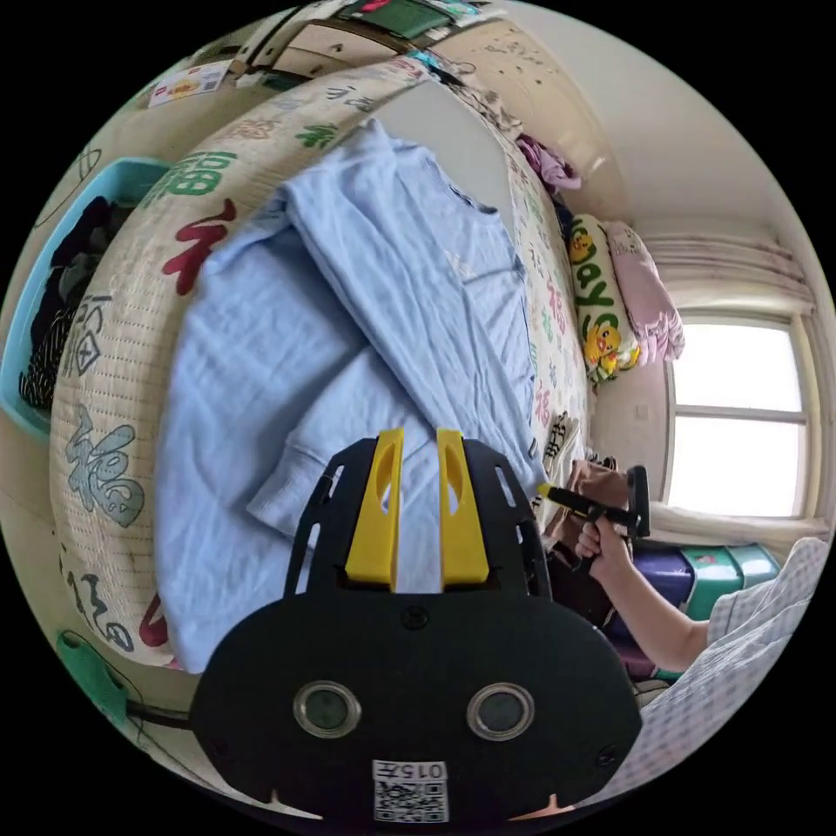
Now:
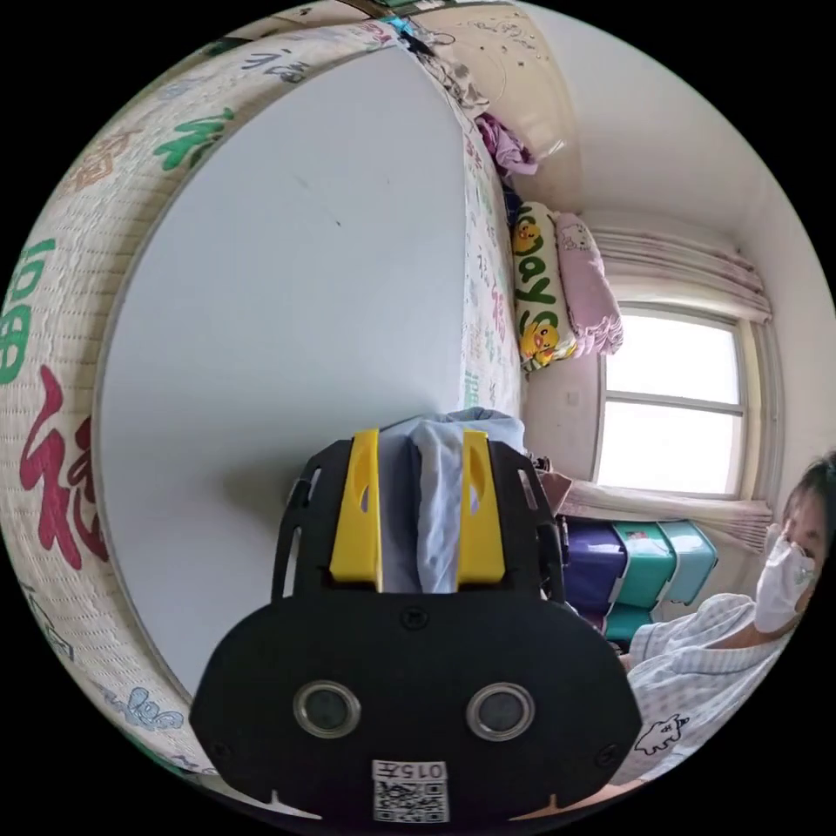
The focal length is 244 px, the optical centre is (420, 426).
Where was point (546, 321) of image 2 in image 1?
[606, 323]
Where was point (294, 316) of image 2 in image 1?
[385, 224]
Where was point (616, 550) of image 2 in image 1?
[683, 573]
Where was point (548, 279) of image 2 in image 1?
[604, 283]
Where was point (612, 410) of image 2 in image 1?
[682, 425]
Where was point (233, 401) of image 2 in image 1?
[344, 244]
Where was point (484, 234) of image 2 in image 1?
[535, 236]
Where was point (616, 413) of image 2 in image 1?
[686, 428]
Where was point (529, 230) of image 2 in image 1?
[583, 240]
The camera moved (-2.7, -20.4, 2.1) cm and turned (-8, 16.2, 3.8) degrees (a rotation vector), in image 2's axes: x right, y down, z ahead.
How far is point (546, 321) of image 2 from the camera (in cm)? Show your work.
Match in image 1: (606, 323)
Lens distortion: too large to triangulate
Estimated depth: about 116.7 cm
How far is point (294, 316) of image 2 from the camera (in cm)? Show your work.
Match in image 1: (385, 224)
Lens distortion: too large to triangulate
Estimated depth: about 16.9 cm
